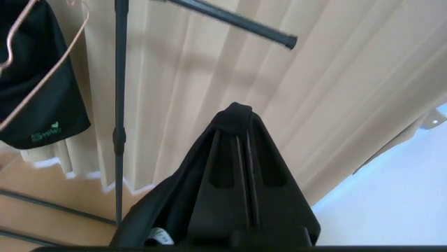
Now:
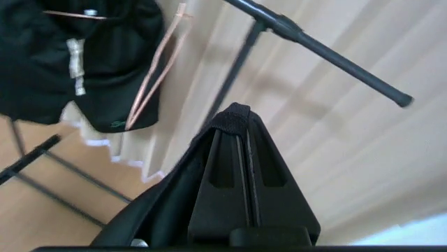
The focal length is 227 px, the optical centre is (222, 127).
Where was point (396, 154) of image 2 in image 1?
[331, 106]
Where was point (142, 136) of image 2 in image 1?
[88, 144]
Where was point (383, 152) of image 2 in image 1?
[319, 107]
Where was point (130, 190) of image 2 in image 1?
[91, 205]
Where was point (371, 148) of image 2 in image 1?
[307, 105]
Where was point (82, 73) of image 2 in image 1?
out of view
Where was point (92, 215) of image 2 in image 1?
[51, 239]
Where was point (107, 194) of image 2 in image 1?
[65, 214]
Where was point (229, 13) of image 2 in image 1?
out of view
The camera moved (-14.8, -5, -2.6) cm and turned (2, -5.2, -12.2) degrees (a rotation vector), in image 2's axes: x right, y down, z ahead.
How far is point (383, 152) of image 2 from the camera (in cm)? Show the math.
In image 1: (319, 107)
Lens distortion: small
With the camera's turn undone = (319, 107) rotated by (-2, 5.2, 12.2) degrees = (345, 138)
Shift in x = 345 - 383 = -38 px
Pixels from centre = 345 - 222 = 123 px
Depth = (focal length * move right - pixels from centre * move ahead) / shift = (227 * (-14.8) - 123 * (-2.6)) / (-38) = (-3359.6 - (-319.8)) / (-38) = -3039.8 / (-38) = 80.0 cm
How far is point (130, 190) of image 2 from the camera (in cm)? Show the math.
In image 1: (91, 205)
Lens distortion: small
With the camera's turn undone = (91, 205) rotated by (-2, 5.2, 12.2) degrees = (102, 183)
Shift in x = 102 - 130 = -28 px
Pixels from centre = 102 - 222 = -120 px
Depth = (focal length * move right - pixels from centre * move ahead) / shift = (227 * (-14.8) - (-120) * (-2.6)) / (-28) = (-3359.6 - 312) / (-28) = -3671.6 / (-28) = 131.1 cm
